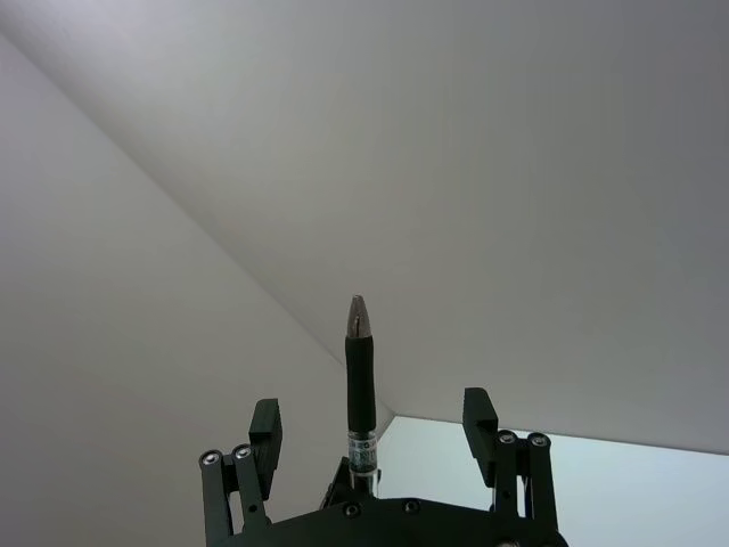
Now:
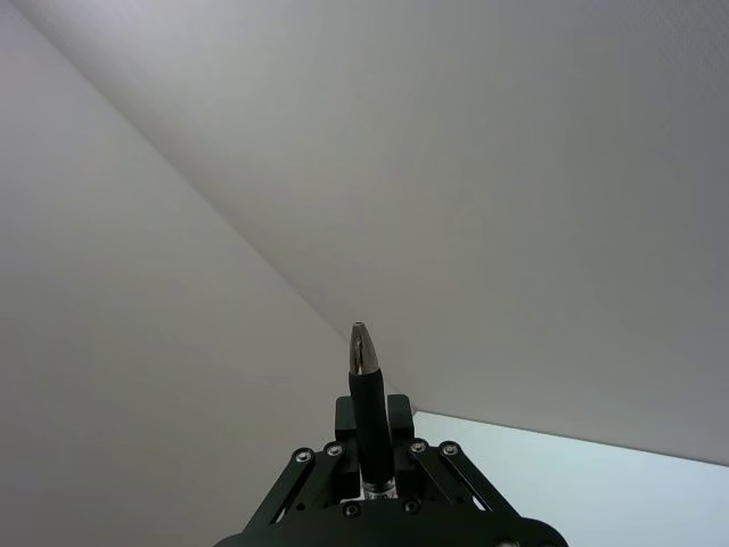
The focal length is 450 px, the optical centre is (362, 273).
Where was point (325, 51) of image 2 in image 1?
[295, 76]
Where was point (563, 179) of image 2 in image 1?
[509, 189]
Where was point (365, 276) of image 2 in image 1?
[339, 283]
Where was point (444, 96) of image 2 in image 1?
[403, 116]
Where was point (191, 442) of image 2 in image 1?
[173, 451]
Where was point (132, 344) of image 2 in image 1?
[113, 355]
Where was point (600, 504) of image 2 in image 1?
[562, 491]
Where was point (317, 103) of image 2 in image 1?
[290, 121]
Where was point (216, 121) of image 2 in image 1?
[196, 138]
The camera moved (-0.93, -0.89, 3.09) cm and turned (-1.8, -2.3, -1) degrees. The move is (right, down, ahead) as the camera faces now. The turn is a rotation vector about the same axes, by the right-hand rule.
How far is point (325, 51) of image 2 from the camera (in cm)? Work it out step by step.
Same point in image 1: (295, 76)
Lens distortion: small
Without the rotation = (295, 76) rotated by (1.8, 2.3, 1) degrees = (316, 59)
Disparity in x = 316 - 325 = -9 px, too small to triangulate
Depth ≈ 34.8 cm
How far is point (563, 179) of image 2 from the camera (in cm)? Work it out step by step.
Same point in image 1: (509, 189)
Lens distortion: small
Without the rotation = (509, 189) rotated by (1.8, 2.3, 1) degrees = (532, 176)
Disparity in x = 532 - 563 = -31 px
Pixels from centre = 532 - 362 = 170 px
Depth = (focal length × move right - pixels from centre × move ahead) / disparity = (450 × (-0.93) - 170 × 3.09) / (-31) = (-418.5 - 525.3) / (-31) = -943.8 / (-31) = 30.4 cm
